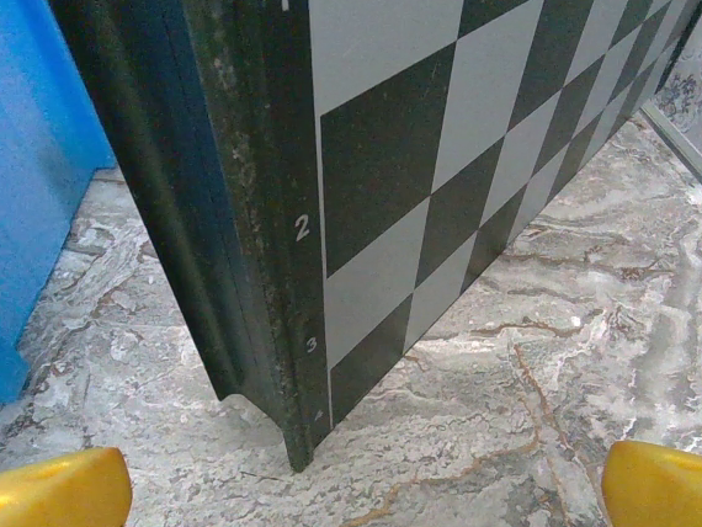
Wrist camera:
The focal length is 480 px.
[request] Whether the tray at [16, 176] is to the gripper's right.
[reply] nope
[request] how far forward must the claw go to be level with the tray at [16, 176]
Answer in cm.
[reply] 11.2 cm
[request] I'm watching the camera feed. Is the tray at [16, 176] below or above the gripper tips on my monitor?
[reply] above
